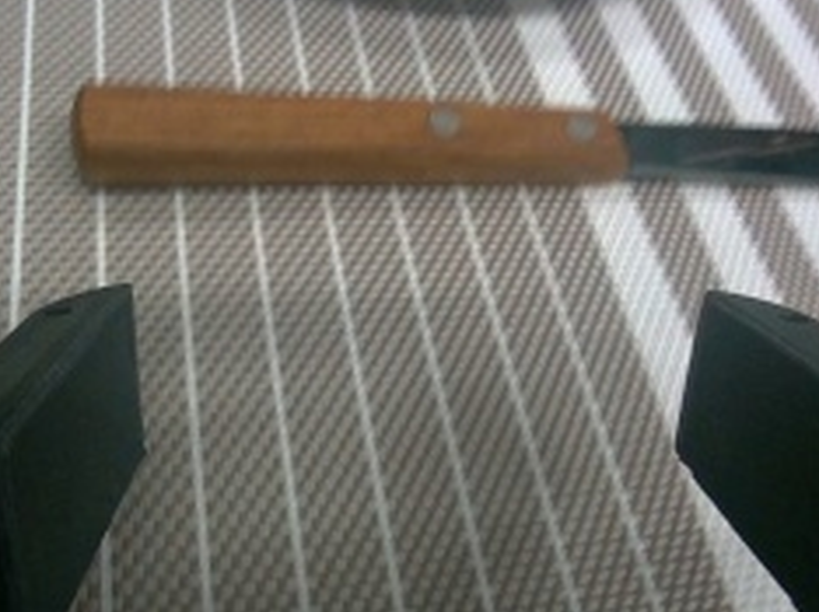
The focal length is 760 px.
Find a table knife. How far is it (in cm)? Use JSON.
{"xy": [159, 138], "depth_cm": 12.2}
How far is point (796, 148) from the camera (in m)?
0.16
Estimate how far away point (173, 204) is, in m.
0.13
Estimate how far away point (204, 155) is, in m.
0.12
